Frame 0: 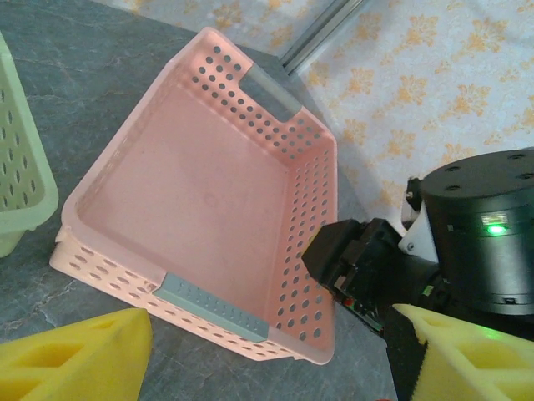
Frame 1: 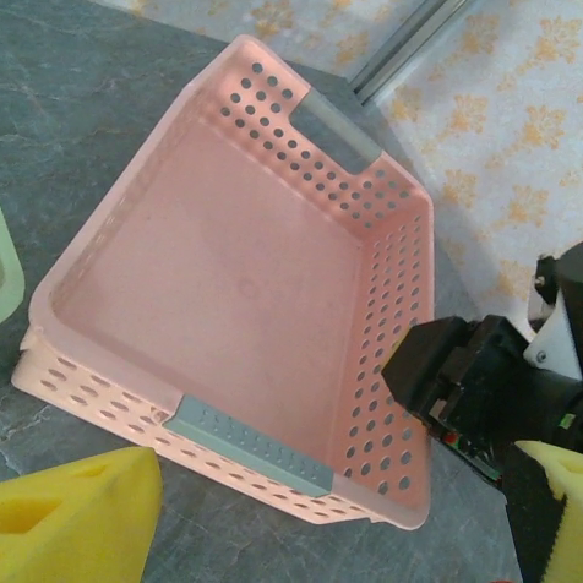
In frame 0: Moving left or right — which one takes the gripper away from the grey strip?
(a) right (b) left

(a)

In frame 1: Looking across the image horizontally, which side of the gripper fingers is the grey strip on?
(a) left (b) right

(a)

